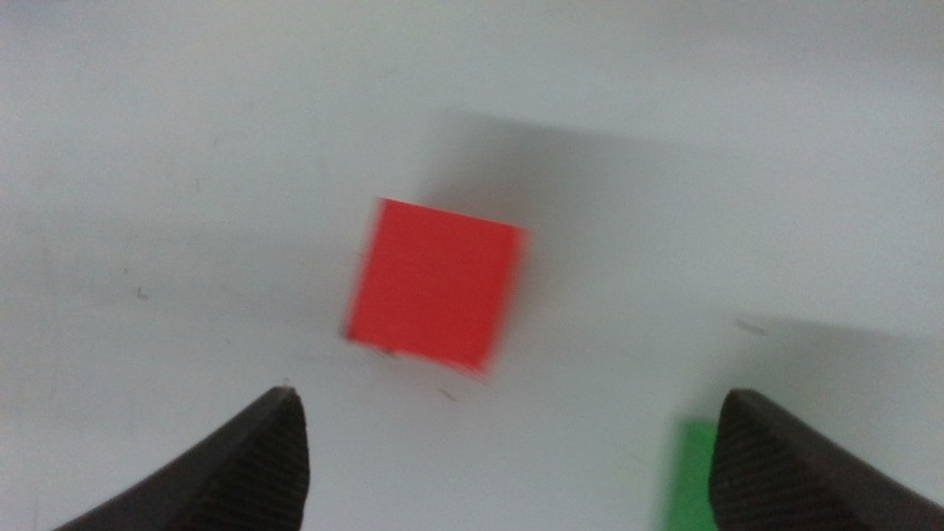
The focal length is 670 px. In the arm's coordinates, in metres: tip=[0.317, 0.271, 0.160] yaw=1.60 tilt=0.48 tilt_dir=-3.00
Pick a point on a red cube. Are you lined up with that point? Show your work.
Red cube: pixel (434, 288)
Where the gripper would land: (512, 387)
Error right in the picture ≈ -0.021 m
Error up in the picture ≈ 0.032 m
Picture right, in the arm's axes = (cos(yaw), sin(yaw)) = (cos(1.60), sin(1.60)) = (-0.029, 1.000)
Picture up, in the arm's axes = (-sin(yaw), cos(yaw)) = (-1.000, -0.029)
Move = error right * picture right + error up * picture up = -0.021 * (-0.029, 1.000) + 0.032 * (-1.000, -0.029) = (-0.031, -0.022) m
New position = tip + move = (0.317, 0.271) + (-0.031, -0.022) = (0.286, 0.249) m
Length of the move = sqrt((-0.031)^2 + (-0.022)^2) = 0.038 m
Lined up (within 0.02 m)? 0.038 >= 0.02, so no
